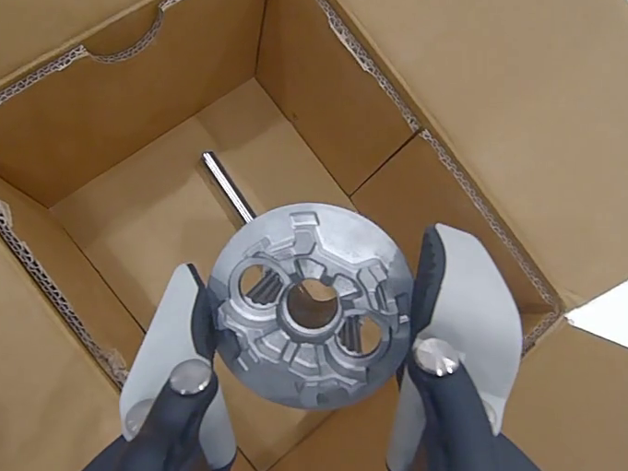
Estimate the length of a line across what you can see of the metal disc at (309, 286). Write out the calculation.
Actual size ≈ 5.5 cm
Edges: (309, 203), (309, 409)
Size in the image = 409 - 203 = 206 px
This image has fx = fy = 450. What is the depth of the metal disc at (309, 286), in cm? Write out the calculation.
Distance from the camera = focal length * actual size / size in the image = 450 * 5.5 / 206 = 12.0 cm
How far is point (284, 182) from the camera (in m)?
0.410
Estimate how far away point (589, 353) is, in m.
0.256
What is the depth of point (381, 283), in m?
0.116
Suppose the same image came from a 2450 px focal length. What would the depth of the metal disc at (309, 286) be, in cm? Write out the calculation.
Distance from the camera = focal length * actual size / size in the image = 2450 * 5.5 / 206 = 65.4 cm
